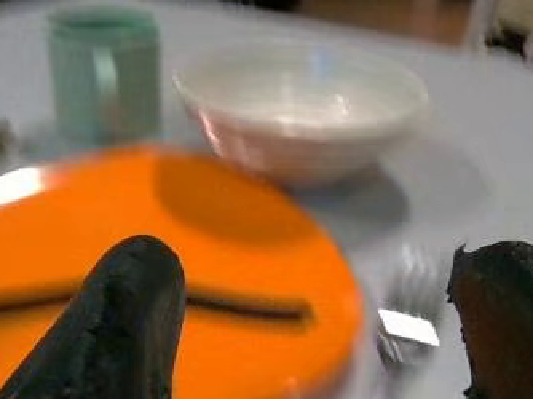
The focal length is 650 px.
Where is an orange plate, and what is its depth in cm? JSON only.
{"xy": [31, 229], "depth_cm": 36.5}
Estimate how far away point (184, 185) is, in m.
0.406
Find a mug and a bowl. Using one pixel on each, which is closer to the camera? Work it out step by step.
Mug: at (106, 47), depth ≈ 42.7 cm
Bowl: at (343, 90), depth ≈ 47.1 cm
Compare the depths: 42.7 < 47.1
Closer: mug
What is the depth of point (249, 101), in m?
0.477
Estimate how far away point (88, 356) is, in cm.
6.9
